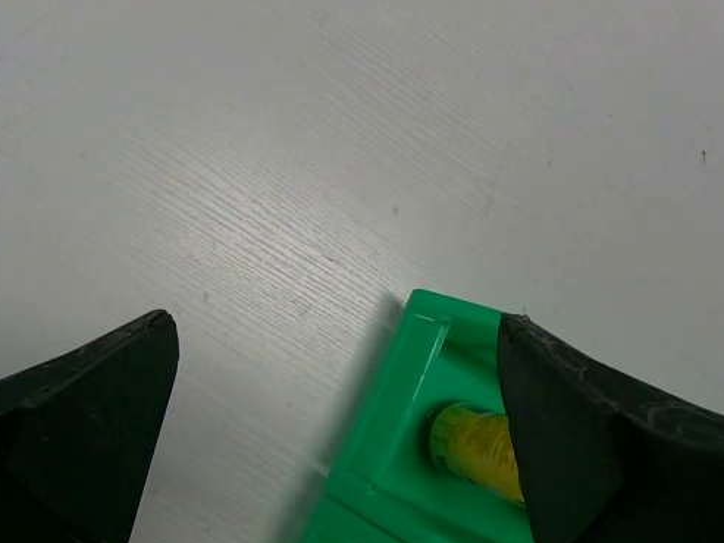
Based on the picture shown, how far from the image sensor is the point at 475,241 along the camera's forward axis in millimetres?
370

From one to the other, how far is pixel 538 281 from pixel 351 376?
14.1 cm

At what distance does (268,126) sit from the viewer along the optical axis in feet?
1.094

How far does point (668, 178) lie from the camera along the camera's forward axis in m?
0.425

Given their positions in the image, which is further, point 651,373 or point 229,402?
point 651,373

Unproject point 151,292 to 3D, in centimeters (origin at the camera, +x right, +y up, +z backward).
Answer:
(-11.2, -1.1, -30.6)

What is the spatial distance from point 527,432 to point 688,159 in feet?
1.290

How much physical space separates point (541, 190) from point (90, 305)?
0.287m

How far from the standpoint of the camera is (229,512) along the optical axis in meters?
0.308

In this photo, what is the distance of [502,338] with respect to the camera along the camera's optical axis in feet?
0.473

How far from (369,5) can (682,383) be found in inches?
13.32

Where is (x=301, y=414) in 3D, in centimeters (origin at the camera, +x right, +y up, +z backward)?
(-3.4, -8.0, -32.5)

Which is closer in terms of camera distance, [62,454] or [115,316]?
[62,454]

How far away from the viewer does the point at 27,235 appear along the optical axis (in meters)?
0.289

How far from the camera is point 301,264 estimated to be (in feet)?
1.091

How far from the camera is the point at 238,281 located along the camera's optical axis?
12.62 inches

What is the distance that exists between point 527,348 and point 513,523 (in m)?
0.281

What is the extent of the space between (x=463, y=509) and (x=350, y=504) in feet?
0.309

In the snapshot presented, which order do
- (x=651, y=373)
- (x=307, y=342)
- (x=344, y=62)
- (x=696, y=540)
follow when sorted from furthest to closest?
1. (x=651, y=373)
2. (x=344, y=62)
3. (x=307, y=342)
4. (x=696, y=540)

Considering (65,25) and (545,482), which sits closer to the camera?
(545,482)

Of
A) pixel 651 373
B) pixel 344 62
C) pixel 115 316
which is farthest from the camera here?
pixel 651 373

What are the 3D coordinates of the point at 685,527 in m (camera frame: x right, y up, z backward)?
(0.036, -0.029, -0.065)

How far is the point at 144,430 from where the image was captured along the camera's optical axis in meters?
0.128
